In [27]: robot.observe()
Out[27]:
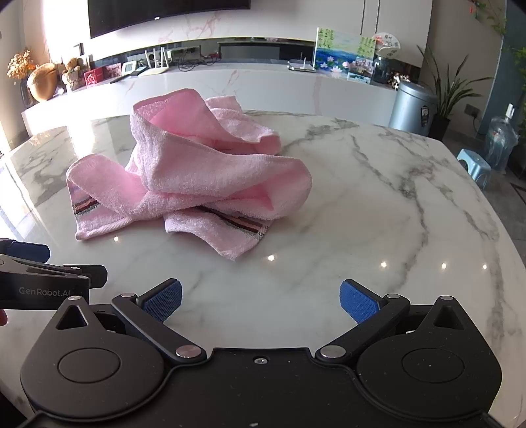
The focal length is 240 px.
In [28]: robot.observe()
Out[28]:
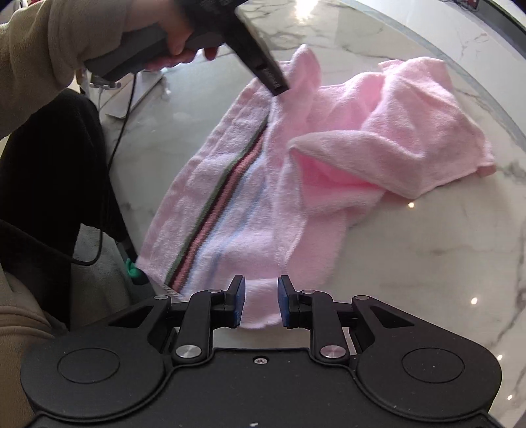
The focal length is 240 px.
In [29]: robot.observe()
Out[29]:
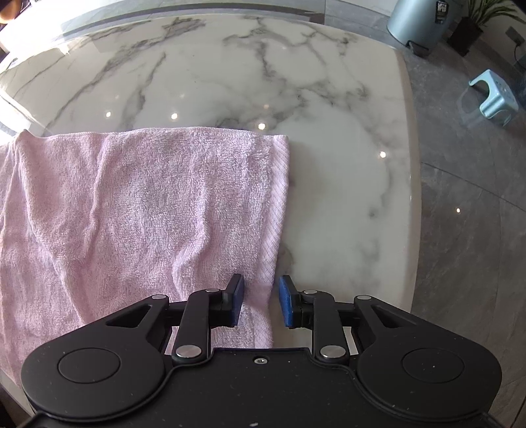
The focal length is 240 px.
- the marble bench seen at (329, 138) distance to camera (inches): 7
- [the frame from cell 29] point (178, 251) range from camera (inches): 6
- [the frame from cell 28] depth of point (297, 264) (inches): 7
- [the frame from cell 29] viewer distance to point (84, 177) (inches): 6
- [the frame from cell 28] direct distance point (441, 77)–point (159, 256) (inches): 16
